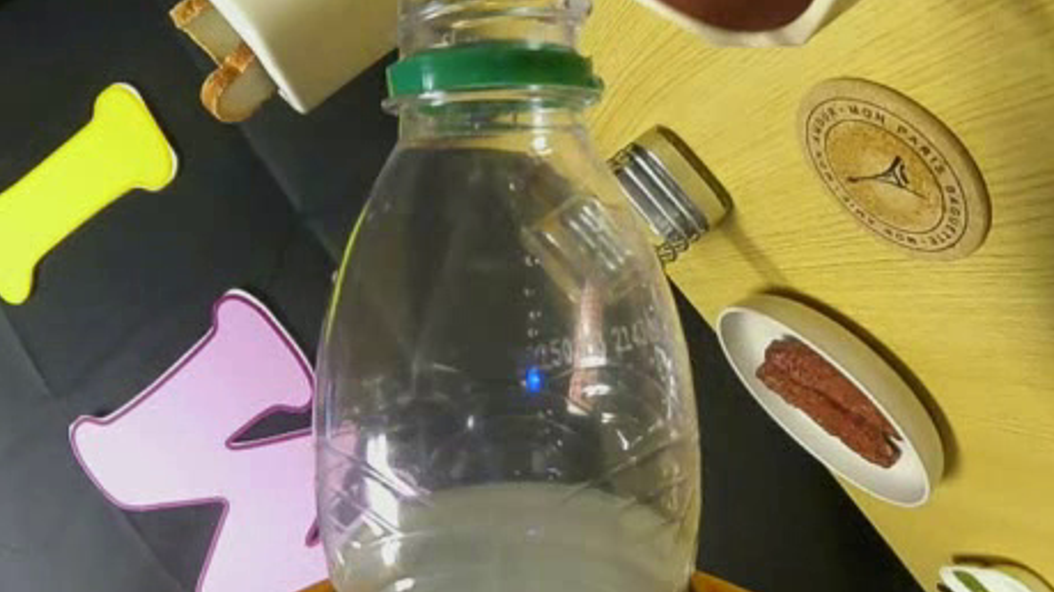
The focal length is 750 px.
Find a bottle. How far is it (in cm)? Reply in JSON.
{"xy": [501, 372], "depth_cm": 9.6}
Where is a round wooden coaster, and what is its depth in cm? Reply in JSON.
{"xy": [889, 161], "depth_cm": 27.9}
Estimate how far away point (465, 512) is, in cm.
9.5
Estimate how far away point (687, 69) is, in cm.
36.6
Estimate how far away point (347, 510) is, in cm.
10.0
